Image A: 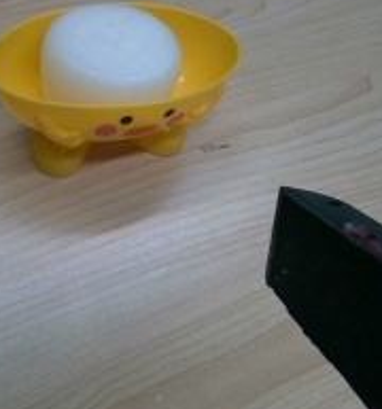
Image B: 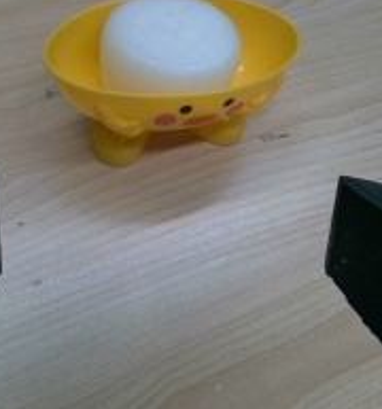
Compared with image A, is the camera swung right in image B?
No
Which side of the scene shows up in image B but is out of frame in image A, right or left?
Left
